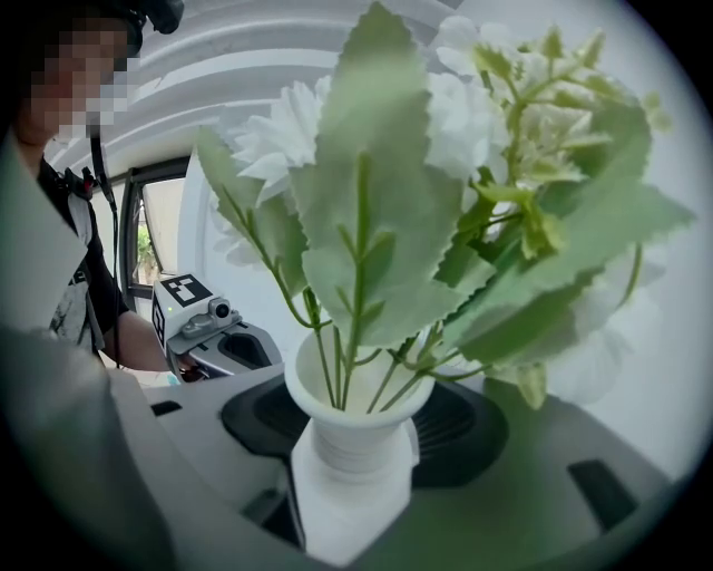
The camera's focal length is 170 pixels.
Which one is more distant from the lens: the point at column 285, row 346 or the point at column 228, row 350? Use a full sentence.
Checking the point at column 285, row 346 against the point at column 228, row 350, the farther from the camera turns out to be the point at column 285, row 346.
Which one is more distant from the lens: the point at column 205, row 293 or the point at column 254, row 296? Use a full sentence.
Checking the point at column 205, row 293 against the point at column 254, row 296, the farther from the camera turns out to be the point at column 254, row 296.
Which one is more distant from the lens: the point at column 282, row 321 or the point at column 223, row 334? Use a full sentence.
Checking the point at column 282, row 321 against the point at column 223, row 334, the farther from the camera turns out to be the point at column 282, row 321.
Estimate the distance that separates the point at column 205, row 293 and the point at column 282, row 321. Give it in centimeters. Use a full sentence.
As the crow flies, the point at column 205, row 293 to the point at column 282, row 321 is 57.1 cm.
